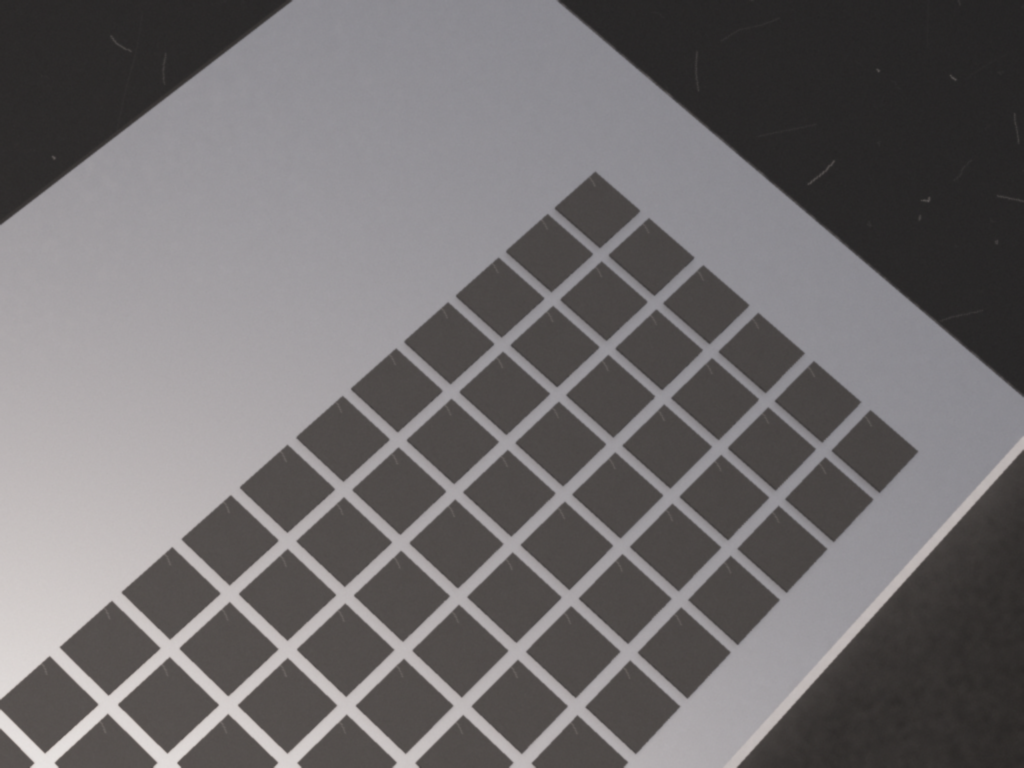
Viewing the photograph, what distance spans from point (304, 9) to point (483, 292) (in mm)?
95

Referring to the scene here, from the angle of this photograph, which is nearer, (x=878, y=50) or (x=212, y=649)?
(x=212, y=649)

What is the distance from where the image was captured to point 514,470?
534 millimetres

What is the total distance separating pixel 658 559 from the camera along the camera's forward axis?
1.738 feet

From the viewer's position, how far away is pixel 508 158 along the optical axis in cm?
57.4

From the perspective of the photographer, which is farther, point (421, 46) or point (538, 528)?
point (421, 46)

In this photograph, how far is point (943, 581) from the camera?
507mm

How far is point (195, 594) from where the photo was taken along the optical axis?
507 mm

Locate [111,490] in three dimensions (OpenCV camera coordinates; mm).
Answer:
(-94, 25, 516)

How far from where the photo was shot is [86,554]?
508 mm

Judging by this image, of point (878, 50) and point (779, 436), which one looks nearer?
point (779, 436)

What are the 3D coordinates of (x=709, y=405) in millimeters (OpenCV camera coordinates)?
(50, 5, 550)

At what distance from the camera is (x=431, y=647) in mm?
511

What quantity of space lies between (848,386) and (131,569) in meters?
0.187

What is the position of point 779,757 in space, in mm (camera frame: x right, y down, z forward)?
(59, 83, 486)

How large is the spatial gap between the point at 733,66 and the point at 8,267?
20.9cm

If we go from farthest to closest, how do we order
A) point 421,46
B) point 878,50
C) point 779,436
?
point 878,50 > point 421,46 > point 779,436

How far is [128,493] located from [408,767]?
3.65 inches

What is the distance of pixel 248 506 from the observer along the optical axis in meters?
0.520

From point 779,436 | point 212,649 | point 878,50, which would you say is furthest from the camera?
point 878,50

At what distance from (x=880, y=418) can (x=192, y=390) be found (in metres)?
0.173

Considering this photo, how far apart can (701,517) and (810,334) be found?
0.061 meters

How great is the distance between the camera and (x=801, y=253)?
1.888 ft
